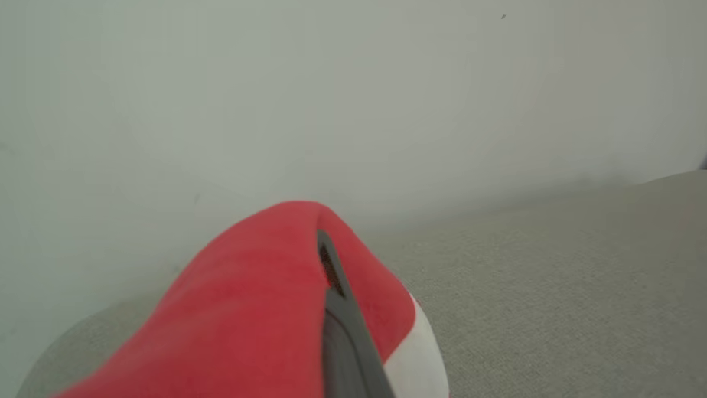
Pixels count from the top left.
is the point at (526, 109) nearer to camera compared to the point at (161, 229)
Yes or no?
No.
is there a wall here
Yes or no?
Yes.
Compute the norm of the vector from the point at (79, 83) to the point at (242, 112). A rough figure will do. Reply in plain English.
The estimated distance from the point at (242, 112) to the point at (79, 83) is 5 inches.
